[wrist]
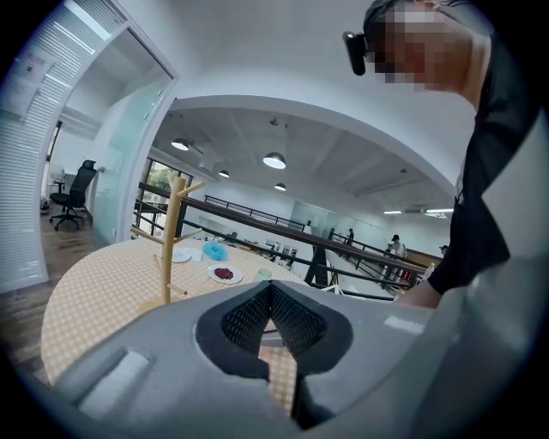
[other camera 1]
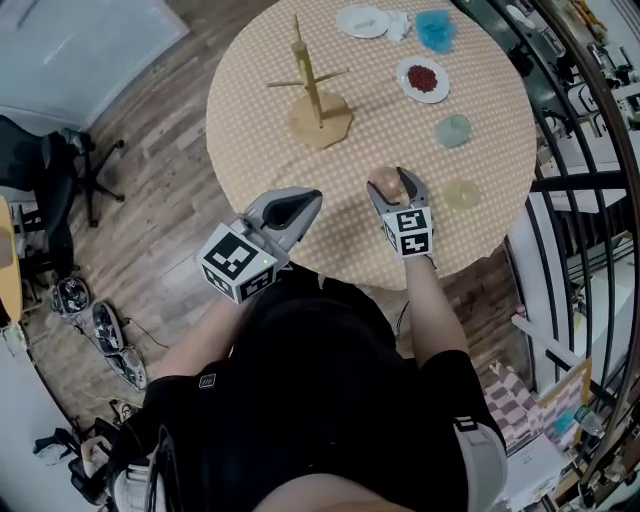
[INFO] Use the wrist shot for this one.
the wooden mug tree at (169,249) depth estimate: 0.21 m
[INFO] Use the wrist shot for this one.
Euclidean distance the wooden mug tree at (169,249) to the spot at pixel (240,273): 0.42 m
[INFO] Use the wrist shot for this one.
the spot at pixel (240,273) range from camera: 0.57 m
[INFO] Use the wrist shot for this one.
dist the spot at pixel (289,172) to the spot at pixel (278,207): 1.82 m
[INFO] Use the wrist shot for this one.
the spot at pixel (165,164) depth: 3.97 m
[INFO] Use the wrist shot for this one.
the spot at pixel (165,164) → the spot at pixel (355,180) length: 7.73 m
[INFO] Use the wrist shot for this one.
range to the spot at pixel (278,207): 6.61 m
